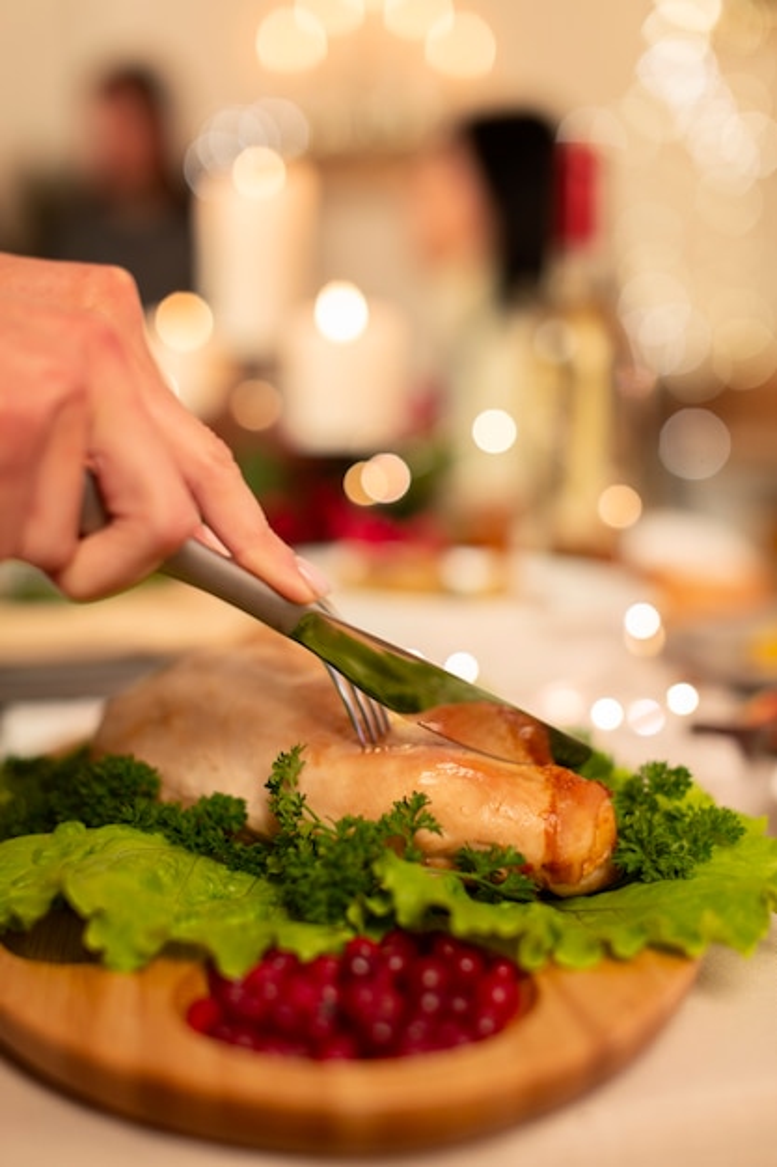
Farther one, the roasted turkey breast at column 343, row 776 or the pile of cranberries at column 366, row 998? Reply in plain English.
Seen from the camera, of the roasted turkey breast at column 343, row 776 and the pile of cranberries at column 366, row 998 the further one is the roasted turkey breast.
If I'm looking through this camera, how far away is the knife at column 341, row 642? A rough figure will do. Reply in plain English.
Measured from the camera, the knife at column 341, row 642 is 71 centimeters away.
What is the maximum extent of the pile of cranberries at column 366, row 998? A rough figure will do. Reply in plain English.
The overall length of the pile of cranberries at column 366, row 998 works out to 10 centimeters.
